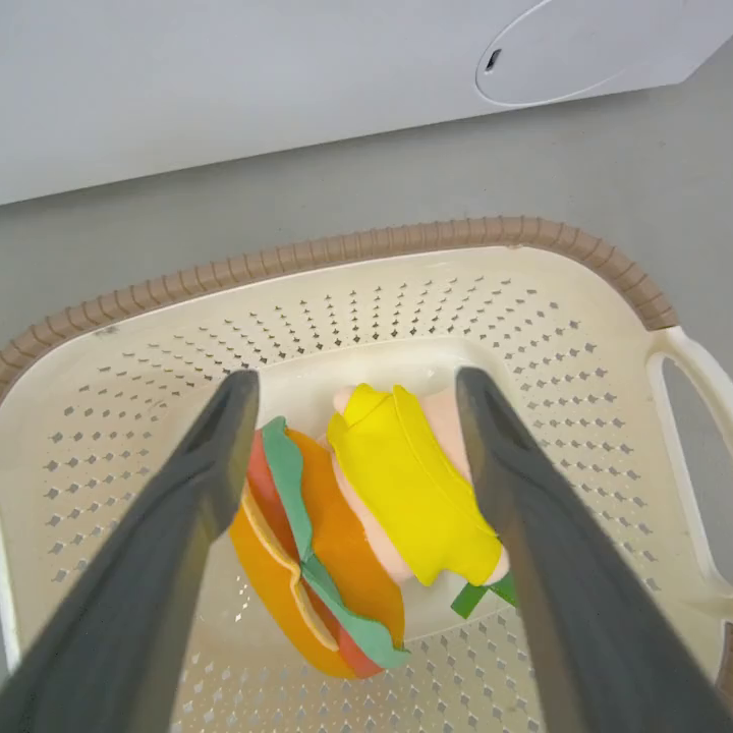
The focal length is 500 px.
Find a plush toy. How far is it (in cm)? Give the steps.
Position in the image: (356, 520)
Edges: (328, 423), (405, 659)
Size in pixels = sqrt((405 - 328)^2 + (659 - 423)^2) = 248 px
True size: about 12.6 cm
Depth = focal length * true size / size in pixels = 500 * 12.6 / 248 = 25.4 cm
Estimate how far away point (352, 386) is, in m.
0.331
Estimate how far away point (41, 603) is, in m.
0.209
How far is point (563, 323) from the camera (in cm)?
25.5
